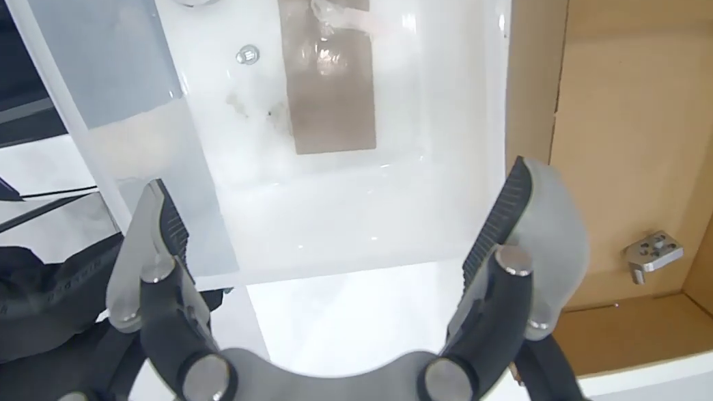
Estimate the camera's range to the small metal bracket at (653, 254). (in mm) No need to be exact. It's 268 millimeters away.
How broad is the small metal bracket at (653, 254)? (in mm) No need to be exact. Roughly 28 millimeters.
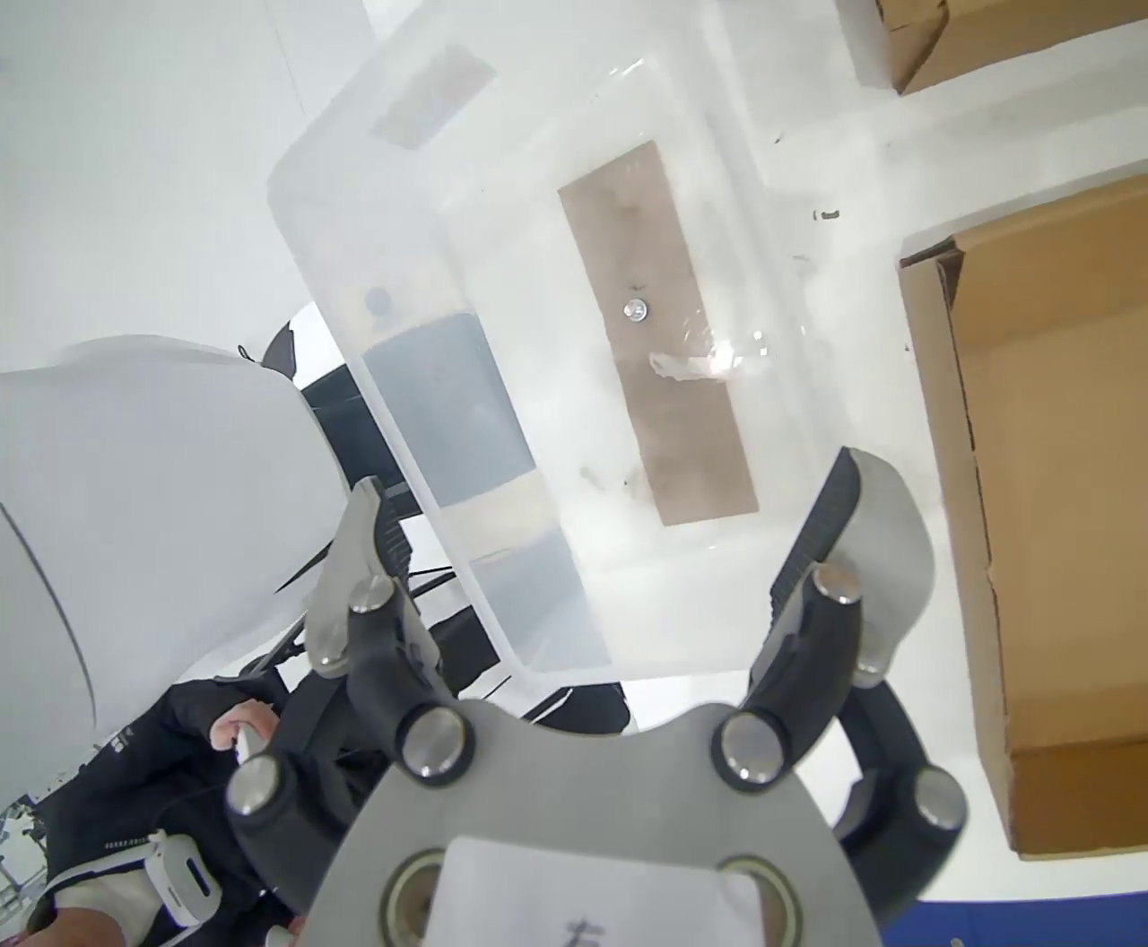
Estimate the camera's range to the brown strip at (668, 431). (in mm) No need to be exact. It's 265 millimeters away.
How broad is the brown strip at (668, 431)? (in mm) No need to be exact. Roughly 56 millimeters.
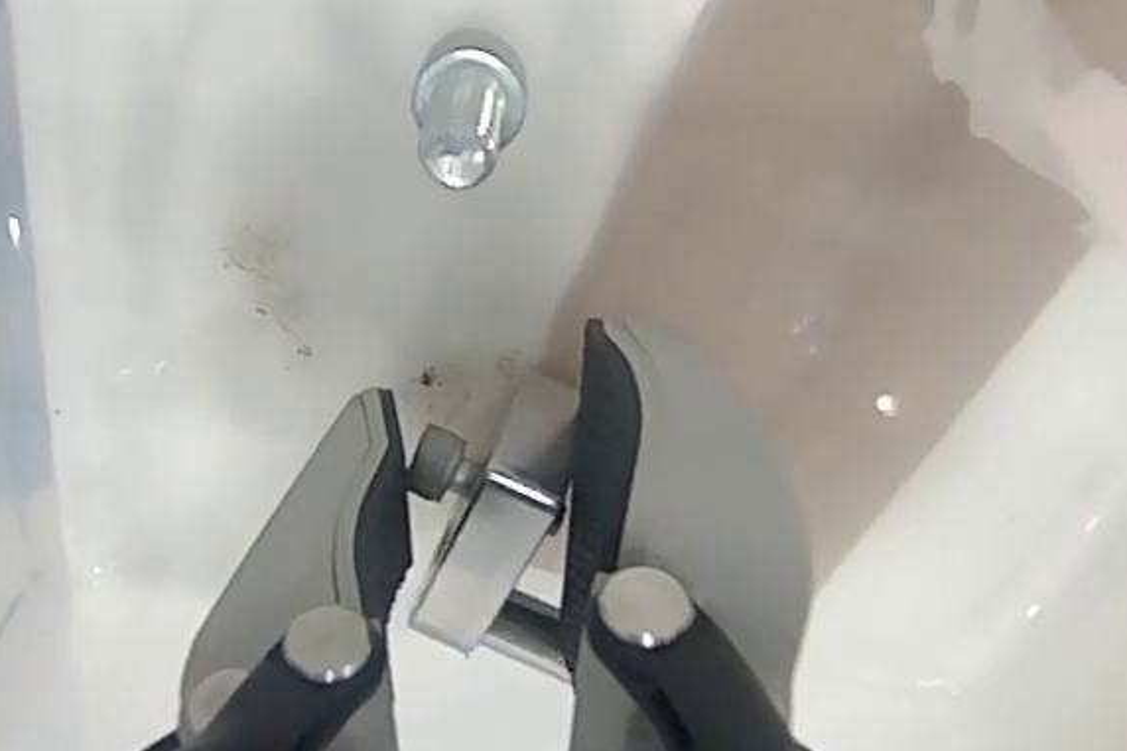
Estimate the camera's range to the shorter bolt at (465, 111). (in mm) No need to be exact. It's 110 millimeters away.
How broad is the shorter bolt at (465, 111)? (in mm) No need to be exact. Roughly 13 millimeters.
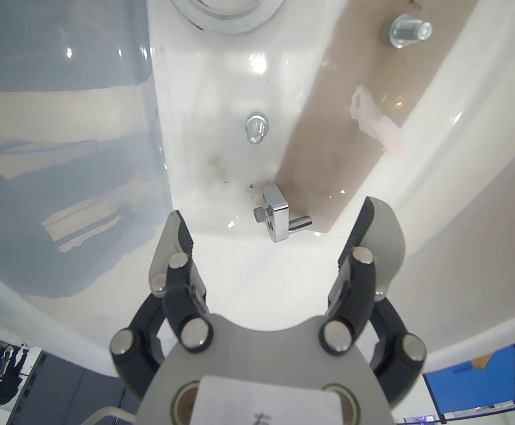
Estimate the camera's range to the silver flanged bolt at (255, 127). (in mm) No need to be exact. It's 109 millimeters away.
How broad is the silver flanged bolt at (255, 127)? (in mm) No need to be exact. Roughly 13 millimeters.
